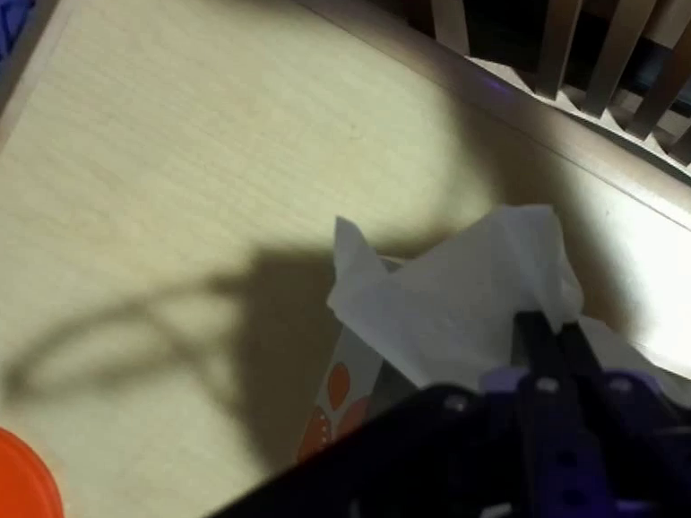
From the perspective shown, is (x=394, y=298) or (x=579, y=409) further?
(x=394, y=298)

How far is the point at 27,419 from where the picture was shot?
515 mm

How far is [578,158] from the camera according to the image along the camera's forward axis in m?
0.402

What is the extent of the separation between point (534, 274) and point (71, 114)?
1.412ft

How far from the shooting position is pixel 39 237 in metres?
0.512

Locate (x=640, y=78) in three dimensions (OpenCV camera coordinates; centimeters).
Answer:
(23.3, -14.3, 50.2)

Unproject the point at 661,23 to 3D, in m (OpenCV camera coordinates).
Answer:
(0.224, -0.167, 0.450)

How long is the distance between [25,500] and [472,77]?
0.440 meters

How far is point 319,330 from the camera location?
0.451m

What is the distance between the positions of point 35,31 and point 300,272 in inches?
11.15

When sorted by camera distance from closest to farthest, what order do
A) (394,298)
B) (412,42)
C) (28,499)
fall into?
(394,298) → (412,42) → (28,499)

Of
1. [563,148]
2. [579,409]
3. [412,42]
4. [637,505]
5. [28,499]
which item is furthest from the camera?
[28,499]

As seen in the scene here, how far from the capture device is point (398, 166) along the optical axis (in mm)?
435

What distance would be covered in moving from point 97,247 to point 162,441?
0.481ft

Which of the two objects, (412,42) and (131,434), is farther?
(131,434)

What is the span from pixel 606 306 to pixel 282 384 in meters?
0.222

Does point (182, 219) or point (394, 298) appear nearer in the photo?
point (394, 298)

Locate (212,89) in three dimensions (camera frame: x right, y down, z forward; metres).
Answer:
(-0.090, -0.117, 0.473)

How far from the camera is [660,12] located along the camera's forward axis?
441 millimetres

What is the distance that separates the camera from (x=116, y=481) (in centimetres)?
49.4

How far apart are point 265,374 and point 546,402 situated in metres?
0.361

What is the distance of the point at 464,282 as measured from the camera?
0.180 metres

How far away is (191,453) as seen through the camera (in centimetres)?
47.7
